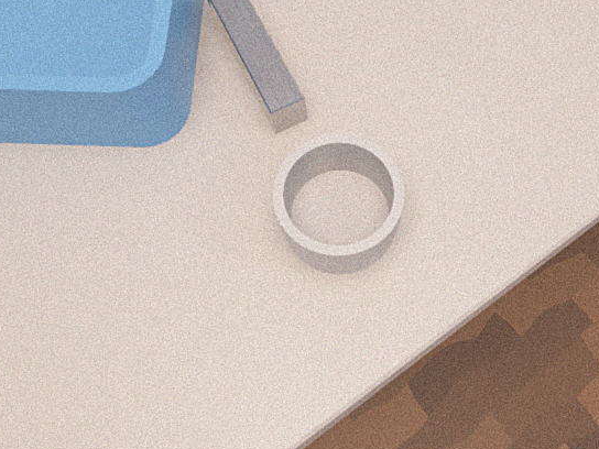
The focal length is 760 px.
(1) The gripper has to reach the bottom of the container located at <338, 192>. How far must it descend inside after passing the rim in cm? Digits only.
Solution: 3.1
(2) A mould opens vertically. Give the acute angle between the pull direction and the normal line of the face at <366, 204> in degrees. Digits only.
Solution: 0
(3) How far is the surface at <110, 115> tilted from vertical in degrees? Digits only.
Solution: 0
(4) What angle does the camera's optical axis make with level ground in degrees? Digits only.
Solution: 70
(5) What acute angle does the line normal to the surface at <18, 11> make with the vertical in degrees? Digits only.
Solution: 0
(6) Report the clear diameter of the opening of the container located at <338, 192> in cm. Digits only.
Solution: 5.3
